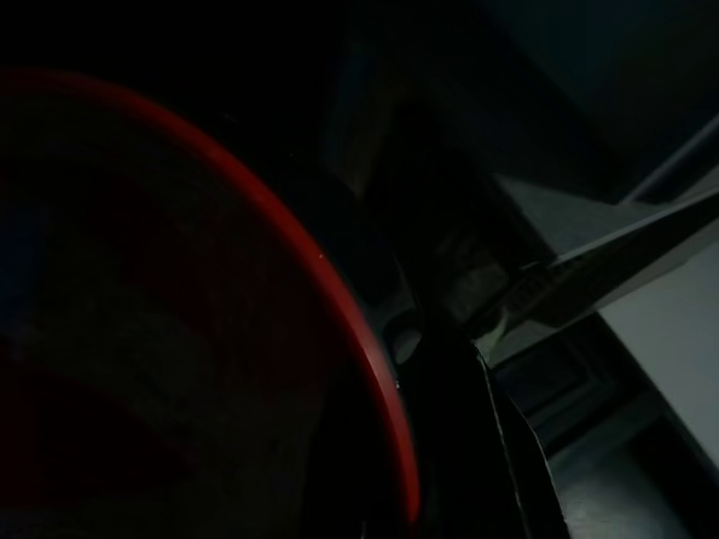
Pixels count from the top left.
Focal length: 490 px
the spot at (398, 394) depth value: 7 cm
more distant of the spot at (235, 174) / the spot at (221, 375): The spot at (221, 375)
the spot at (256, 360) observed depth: 12 cm
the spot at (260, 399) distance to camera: 13 cm
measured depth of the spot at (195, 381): 13 cm
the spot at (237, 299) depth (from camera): 12 cm
